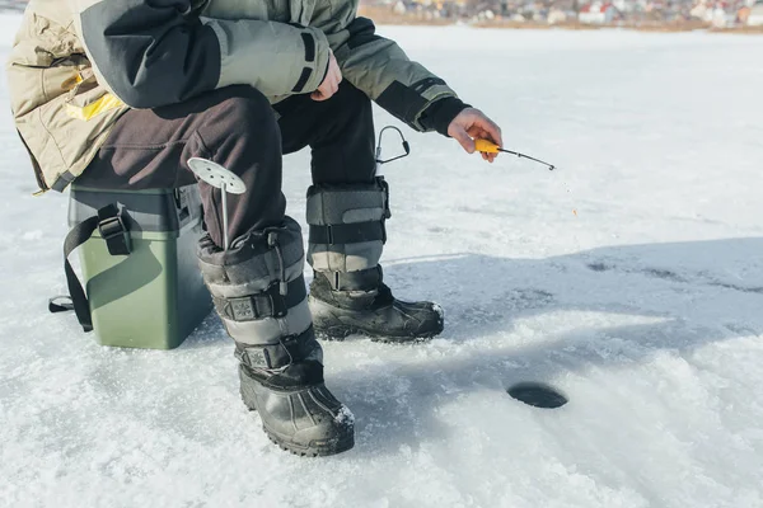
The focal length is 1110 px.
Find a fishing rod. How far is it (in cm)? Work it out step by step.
Pixel: (496, 149)
Endpoints: (474, 142), (555, 167)
Span in the image = √((555 - 474)² + (167 - 142)²) = 85 px
Real span ≈ 16.5 cm
Depth = focal length × real span / span in the image = 1110 × 16.5 / 85 = 215.5 cm
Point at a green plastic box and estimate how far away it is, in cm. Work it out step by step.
Pixel: (149, 268)
Endpoints: (137, 191), (153, 348)
Span in the image = √((153 - 137)² + (348 - 191)²) = 158 px
Real span ≈ 31.8 cm
Depth = focal length × real span / span in the image = 1110 × 31.8 / 158 = 223.4 cm
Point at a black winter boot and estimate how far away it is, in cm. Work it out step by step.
Pixel: (277, 339)
Endpoints: (242, 238), (316, 454)
Span in the image = √((316 - 242)² + (454 - 238)²) = 228 px
Real span ≈ 40.3 cm
Depth = focal length × real span / span in the image = 1110 × 40.3 / 228 = 196.2 cm
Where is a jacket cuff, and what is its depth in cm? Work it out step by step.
Pixel: (317, 64)
Endpoints: (308, 93), (319, 31)
Span in the image = √((319 - 308)² + (93 - 31)²) = 63 px
Real span ≈ 11.4 cm
Depth = focal length × real span / span in the image = 1110 × 11.4 / 63 = 200.9 cm
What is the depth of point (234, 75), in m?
1.905
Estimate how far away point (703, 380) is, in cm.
215.4
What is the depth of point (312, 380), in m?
2.018
